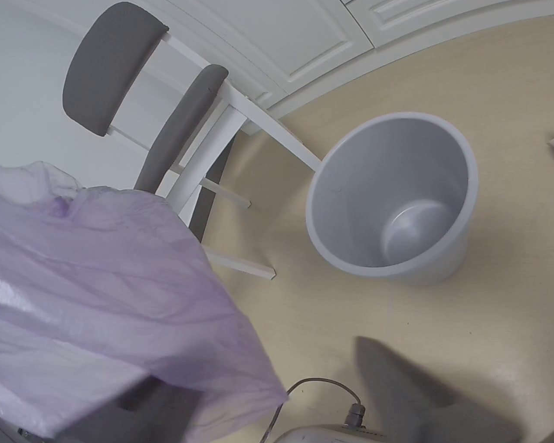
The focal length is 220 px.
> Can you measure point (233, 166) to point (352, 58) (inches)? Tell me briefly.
Best guess: 32.1in.
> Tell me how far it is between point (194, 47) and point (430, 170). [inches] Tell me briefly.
Somewhere around 36.1in.
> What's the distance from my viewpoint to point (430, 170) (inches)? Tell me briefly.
About 12.6in.
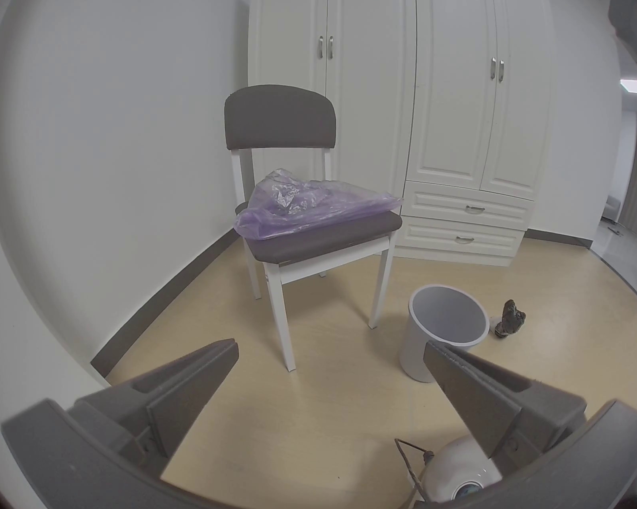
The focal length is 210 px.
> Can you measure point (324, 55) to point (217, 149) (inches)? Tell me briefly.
Best guess: 29.5in.
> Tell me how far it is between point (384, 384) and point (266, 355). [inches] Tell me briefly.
Somewhere around 15.3in.
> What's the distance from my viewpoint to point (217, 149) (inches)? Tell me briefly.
About 40.1in.
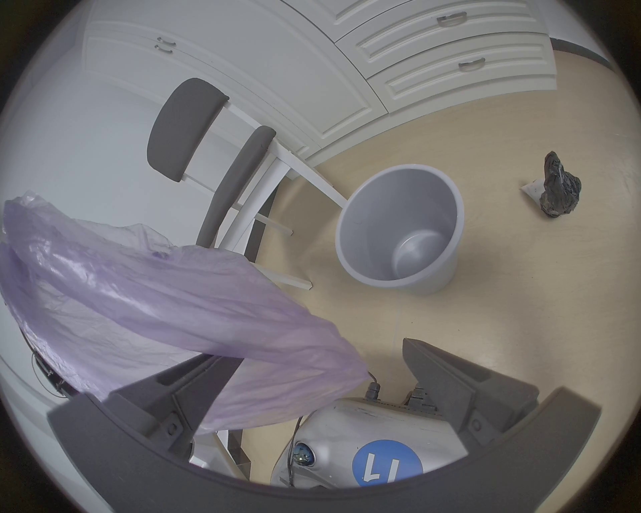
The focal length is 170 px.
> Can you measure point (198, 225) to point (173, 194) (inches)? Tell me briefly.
Best guess: 10.3in.
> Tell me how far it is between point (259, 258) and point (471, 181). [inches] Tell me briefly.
Somewhere around 46.3in.
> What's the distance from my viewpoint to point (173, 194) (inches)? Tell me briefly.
About 32.1in.
